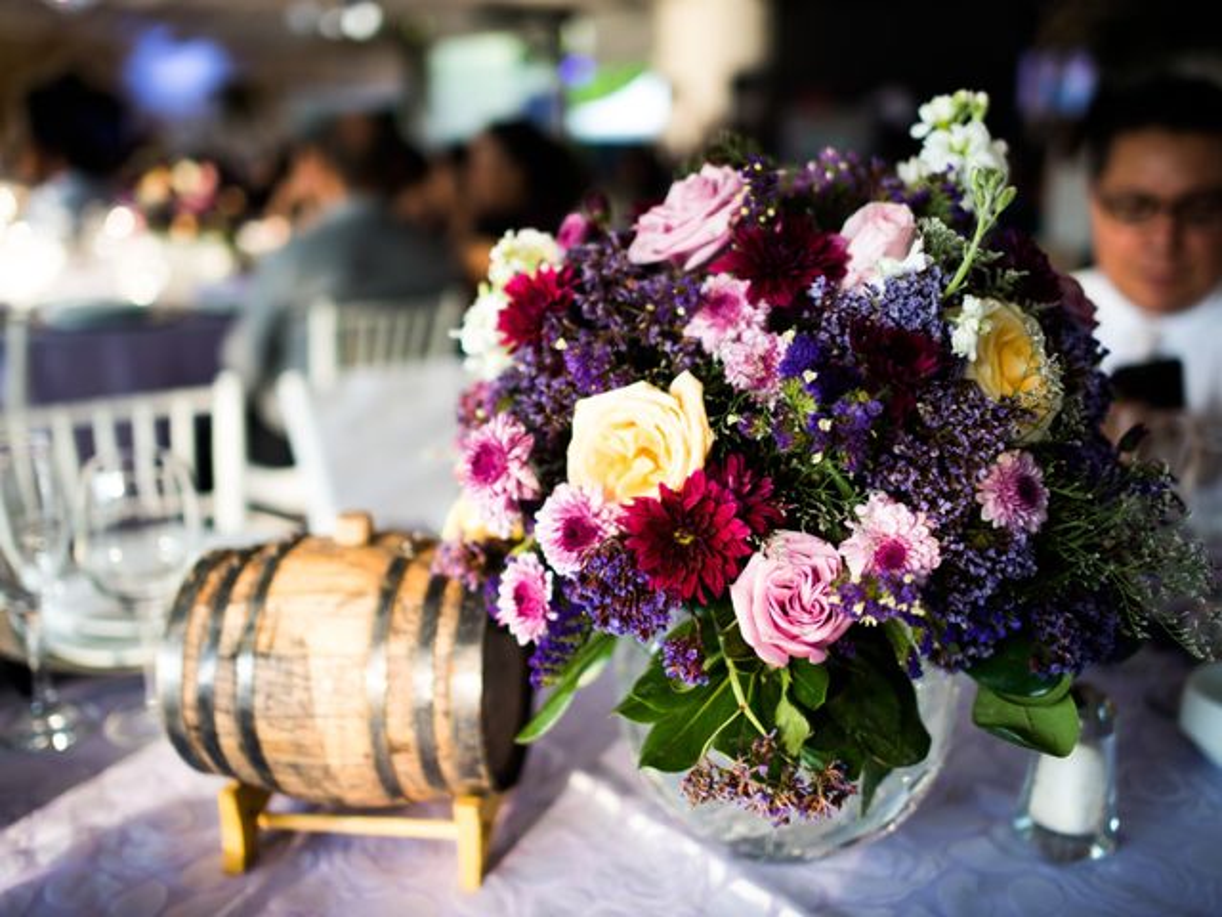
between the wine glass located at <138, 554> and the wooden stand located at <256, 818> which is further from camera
The wine glass
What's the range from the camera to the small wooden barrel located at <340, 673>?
~89.0 cm
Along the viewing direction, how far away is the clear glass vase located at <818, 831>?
~89.0 cm
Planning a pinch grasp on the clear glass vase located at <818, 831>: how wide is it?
~14.7 cm
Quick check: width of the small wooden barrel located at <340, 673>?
~14.6 cm
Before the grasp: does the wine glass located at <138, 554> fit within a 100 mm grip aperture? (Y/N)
Y
